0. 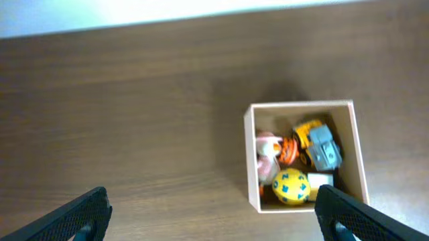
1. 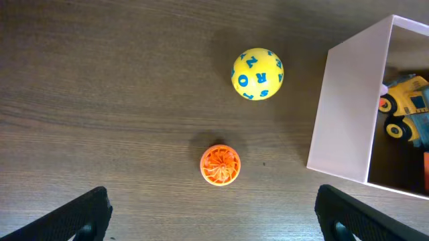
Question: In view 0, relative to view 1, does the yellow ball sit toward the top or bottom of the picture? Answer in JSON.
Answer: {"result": "bottom"}

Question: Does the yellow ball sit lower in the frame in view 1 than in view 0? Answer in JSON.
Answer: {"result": "no"}

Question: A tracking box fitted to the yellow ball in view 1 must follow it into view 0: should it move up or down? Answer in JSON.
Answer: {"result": "down"}

